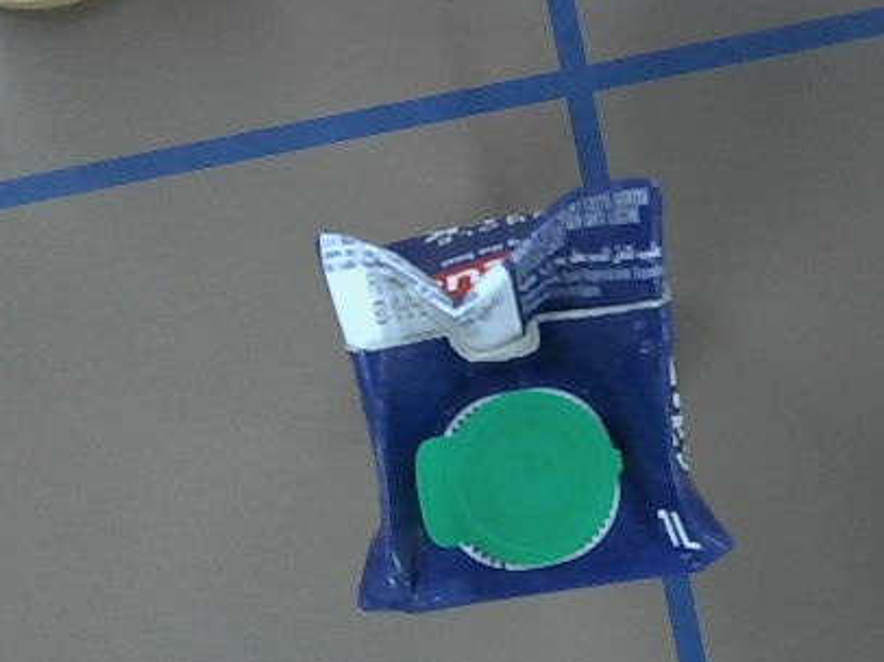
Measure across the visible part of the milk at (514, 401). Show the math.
Physical span ≈ 5.4 cm
Edge pixels: (370, 428), (674, 373)
Span in the image = sqrt((674 - 370)^2 + (428 - 373)^2) = 309 px
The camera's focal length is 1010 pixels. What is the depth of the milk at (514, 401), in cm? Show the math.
Depth = focal length * physical span / span in the image = 1010 * 5.4 / 309 = 17.7 cm
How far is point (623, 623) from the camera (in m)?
0.37
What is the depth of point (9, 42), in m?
0.37
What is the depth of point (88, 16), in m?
0.37
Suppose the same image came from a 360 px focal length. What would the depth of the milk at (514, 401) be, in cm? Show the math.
Depth = focal length * physical span / span in the image = 360 * 5.4 / 309 = 6.3 cm
